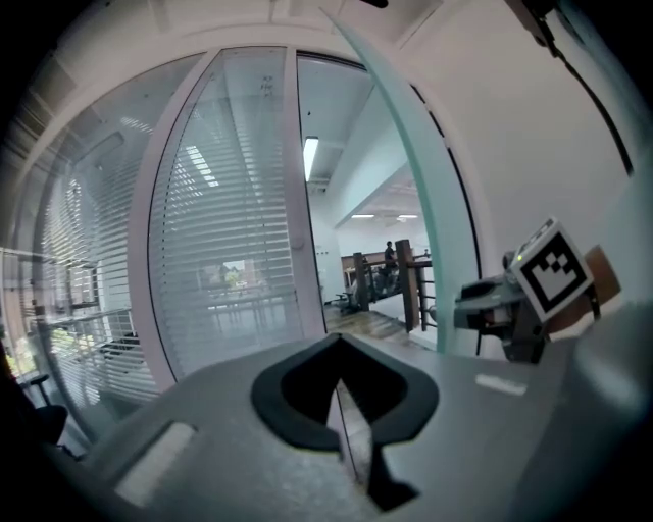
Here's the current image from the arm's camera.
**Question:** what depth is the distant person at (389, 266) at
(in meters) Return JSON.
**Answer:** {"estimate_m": 3.420}

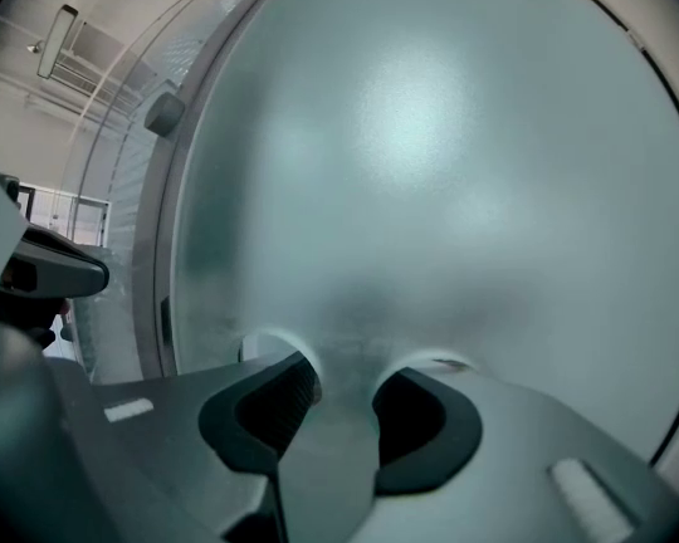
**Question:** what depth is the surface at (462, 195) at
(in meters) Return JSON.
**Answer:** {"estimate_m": 0.094}

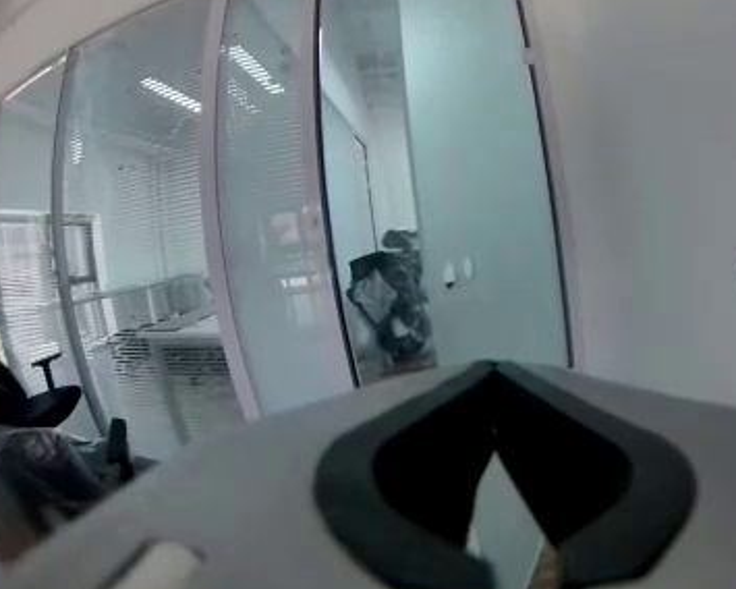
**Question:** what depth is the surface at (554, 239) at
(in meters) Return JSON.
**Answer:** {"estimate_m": 0.981}

